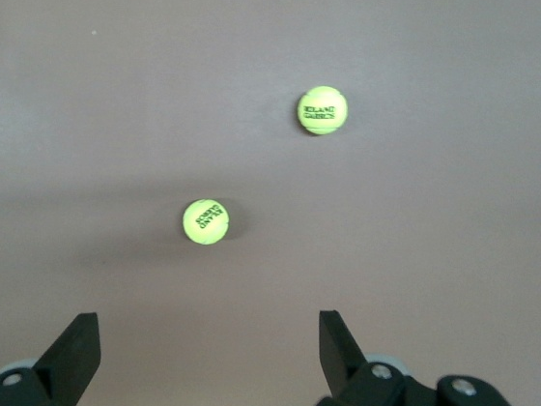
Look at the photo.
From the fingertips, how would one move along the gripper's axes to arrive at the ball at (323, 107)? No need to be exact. The move is 14 cm right, 12 cm up and 37 cm forward.
